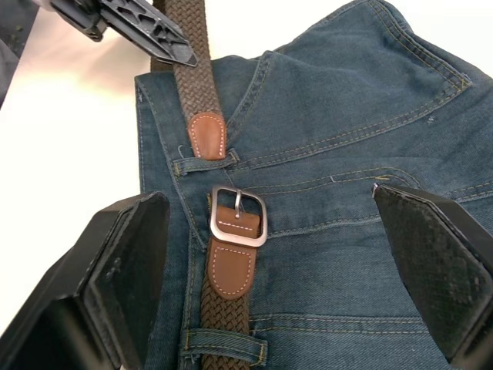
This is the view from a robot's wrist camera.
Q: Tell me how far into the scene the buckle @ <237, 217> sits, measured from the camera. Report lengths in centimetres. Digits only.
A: 20.0
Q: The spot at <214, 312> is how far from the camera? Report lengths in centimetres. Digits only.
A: 17.5
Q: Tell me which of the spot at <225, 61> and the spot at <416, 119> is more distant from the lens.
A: spot at <225, 61>
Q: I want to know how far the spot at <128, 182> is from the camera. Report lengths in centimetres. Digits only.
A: 25.1
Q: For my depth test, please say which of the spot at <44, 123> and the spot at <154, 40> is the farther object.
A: spot at <44, 123>
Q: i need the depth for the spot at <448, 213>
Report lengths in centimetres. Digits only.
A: 7.1
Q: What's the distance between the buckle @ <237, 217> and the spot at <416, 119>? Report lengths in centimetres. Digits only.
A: 17.1
